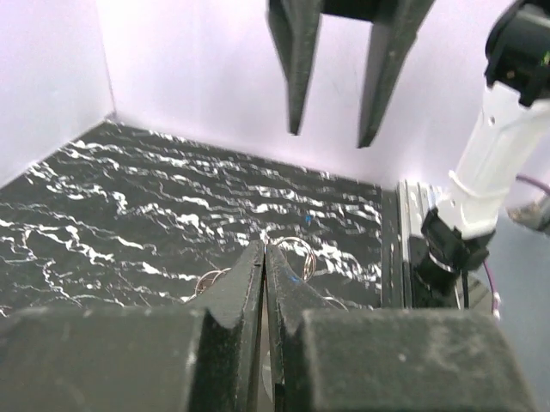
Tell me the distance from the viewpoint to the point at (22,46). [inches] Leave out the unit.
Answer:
24
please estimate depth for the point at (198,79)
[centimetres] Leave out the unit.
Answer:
76
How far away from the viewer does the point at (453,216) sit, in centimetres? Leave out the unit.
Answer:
46
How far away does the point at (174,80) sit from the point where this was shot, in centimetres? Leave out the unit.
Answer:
77
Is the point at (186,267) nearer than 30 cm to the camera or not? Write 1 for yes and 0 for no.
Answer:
0
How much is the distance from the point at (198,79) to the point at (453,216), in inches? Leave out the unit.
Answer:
23
